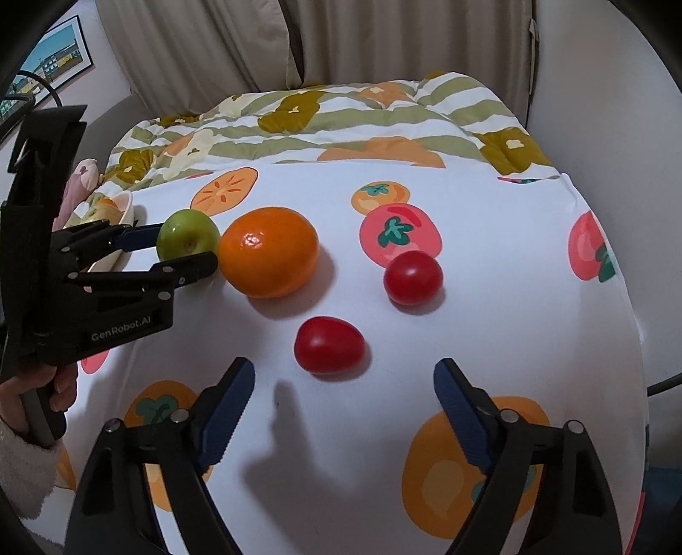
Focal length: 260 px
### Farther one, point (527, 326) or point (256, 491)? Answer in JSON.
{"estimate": "point (527, 326)"}

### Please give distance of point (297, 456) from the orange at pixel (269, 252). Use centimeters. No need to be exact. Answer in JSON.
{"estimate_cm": 11}

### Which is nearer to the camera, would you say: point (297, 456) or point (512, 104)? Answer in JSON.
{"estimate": "point (297, 456)"}

